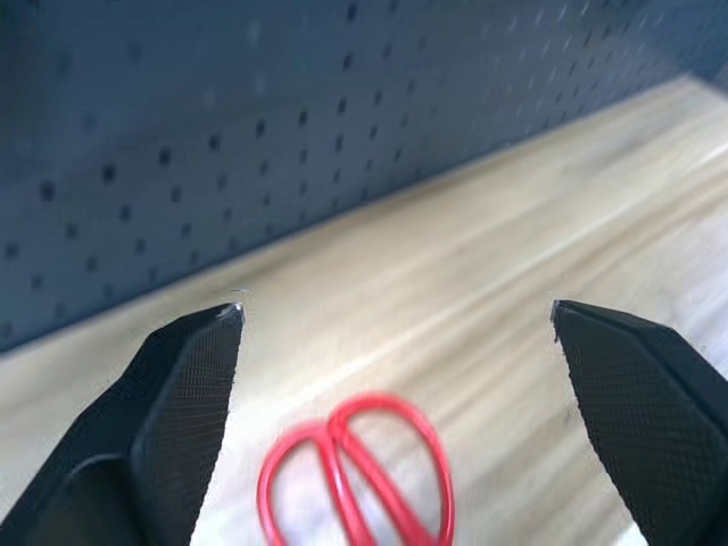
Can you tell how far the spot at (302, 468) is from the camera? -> Its depth is about 210mm.
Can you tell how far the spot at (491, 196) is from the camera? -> Its depth is about 326mm.
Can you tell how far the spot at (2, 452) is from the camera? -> Its depth is about 208mm.
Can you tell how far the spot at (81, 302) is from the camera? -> Its depth is about 241mm.
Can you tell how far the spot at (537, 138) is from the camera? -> Its depth is about 371mm.
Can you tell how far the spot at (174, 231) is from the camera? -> Its depth is about 242mm.
